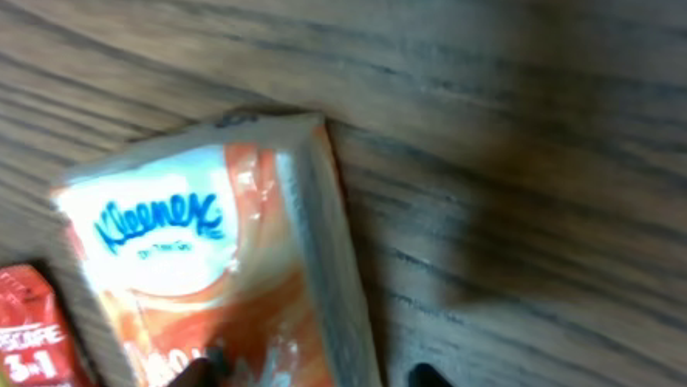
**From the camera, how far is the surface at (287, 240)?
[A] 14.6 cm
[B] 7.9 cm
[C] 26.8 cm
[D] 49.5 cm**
B

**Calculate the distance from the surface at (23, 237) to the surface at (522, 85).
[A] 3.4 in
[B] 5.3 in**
B

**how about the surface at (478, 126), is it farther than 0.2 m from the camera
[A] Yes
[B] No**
B

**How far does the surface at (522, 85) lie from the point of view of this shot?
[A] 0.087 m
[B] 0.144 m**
A

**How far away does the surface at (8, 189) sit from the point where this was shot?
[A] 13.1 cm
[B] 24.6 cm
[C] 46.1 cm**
A

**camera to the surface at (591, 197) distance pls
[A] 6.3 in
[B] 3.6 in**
B

